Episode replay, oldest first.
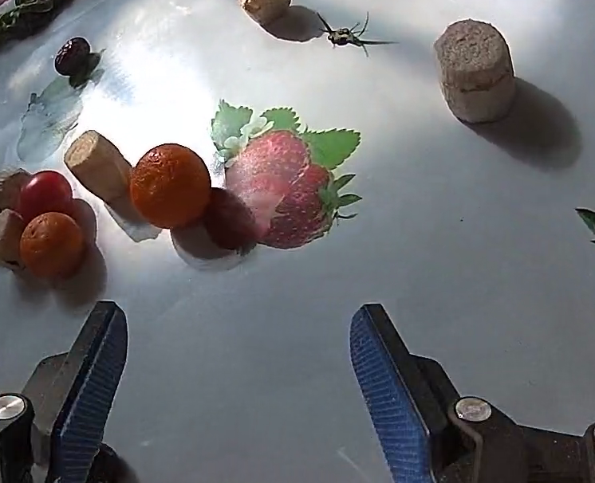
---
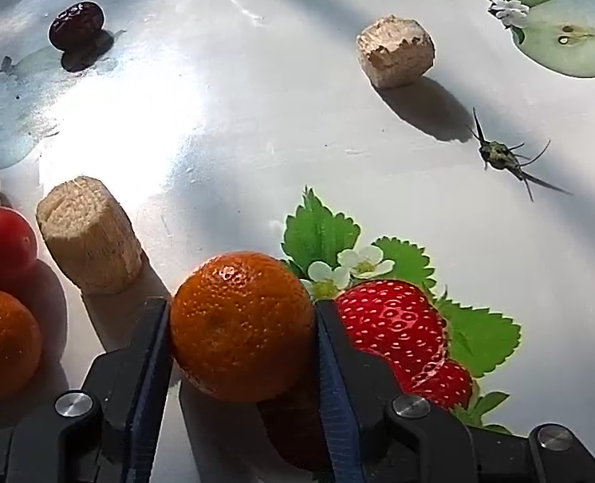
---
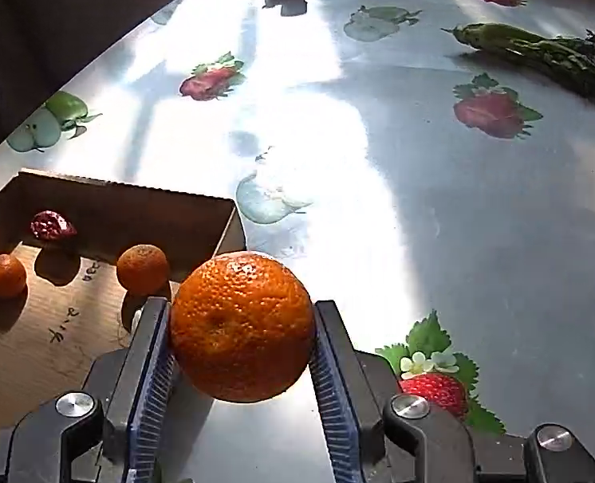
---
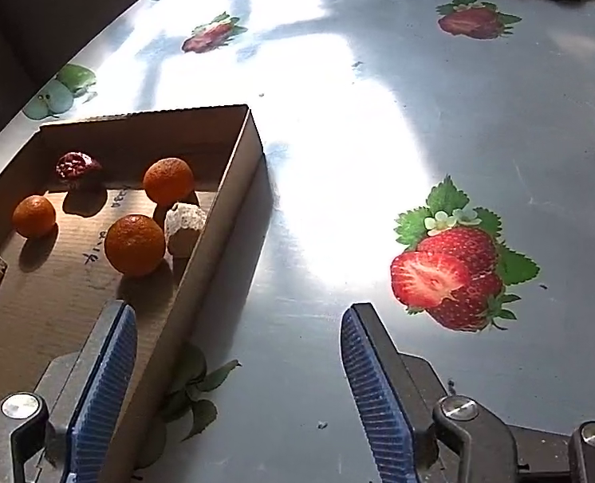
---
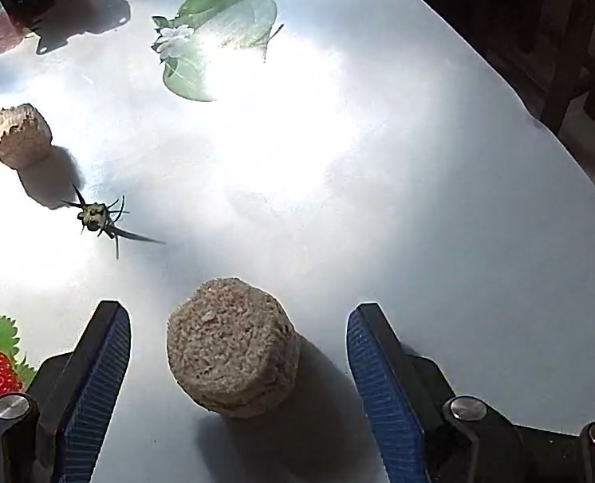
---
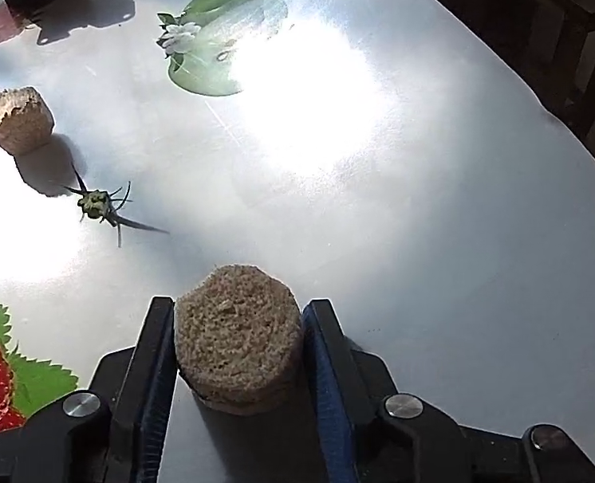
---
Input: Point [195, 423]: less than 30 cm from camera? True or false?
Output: true
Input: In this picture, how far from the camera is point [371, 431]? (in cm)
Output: 8.0 cm
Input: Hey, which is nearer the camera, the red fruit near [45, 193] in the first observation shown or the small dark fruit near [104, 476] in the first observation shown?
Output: the small dark fruit
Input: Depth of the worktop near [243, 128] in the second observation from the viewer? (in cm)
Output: 17.9 cm
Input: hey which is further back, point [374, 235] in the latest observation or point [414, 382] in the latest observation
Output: point [374, 235] in the latest observation
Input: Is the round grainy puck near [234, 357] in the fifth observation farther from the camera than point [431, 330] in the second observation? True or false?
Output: false
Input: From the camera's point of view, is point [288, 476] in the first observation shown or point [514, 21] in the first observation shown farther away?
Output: point [514, 21] in the first observation shown
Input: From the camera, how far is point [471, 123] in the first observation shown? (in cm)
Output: 18.1 cm
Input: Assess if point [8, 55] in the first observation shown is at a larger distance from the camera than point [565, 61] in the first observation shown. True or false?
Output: true
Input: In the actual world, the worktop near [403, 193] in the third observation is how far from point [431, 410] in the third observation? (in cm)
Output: 25.5 cm
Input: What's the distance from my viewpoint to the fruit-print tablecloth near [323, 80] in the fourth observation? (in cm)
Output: 37.0 cm
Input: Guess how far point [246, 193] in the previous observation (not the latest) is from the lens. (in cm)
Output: 16.5 cm
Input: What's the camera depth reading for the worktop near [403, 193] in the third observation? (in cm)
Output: 32.6 cm
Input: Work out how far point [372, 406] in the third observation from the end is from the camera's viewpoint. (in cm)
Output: 9.6 cm
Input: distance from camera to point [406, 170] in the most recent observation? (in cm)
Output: 14.4 cm
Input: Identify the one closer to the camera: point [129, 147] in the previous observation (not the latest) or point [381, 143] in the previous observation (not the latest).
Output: point [381, 143] in the previous observation (not the latest)
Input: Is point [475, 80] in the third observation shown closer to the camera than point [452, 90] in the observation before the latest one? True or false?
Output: false
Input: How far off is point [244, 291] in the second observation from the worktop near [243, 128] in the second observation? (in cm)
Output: 9.0 cm
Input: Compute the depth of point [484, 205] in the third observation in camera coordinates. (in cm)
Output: 30.9 cm
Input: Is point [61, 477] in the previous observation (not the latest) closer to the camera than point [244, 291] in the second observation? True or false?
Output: true
